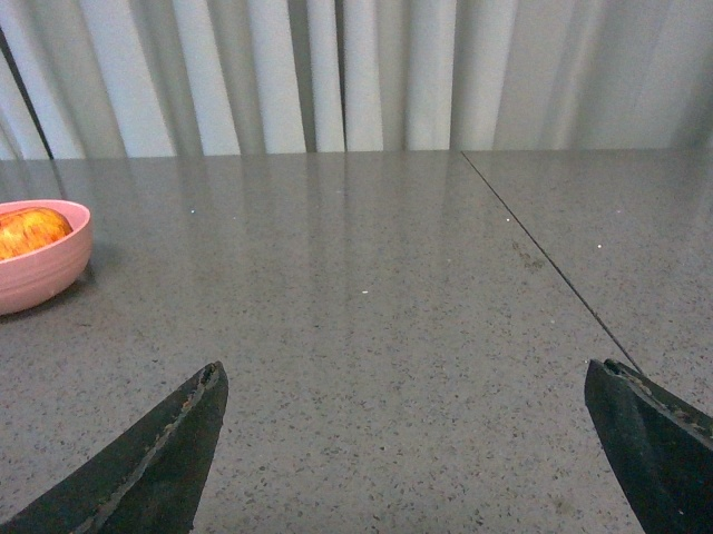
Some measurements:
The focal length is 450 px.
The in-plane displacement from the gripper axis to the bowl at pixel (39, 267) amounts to 23.7 cm to the left and 8.5 cm down.
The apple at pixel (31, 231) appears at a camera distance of 34.4 cm.
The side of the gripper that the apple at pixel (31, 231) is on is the left.
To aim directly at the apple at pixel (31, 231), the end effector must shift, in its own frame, down.
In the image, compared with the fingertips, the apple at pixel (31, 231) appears higher.
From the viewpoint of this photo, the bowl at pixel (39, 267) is 31.6 cm away.
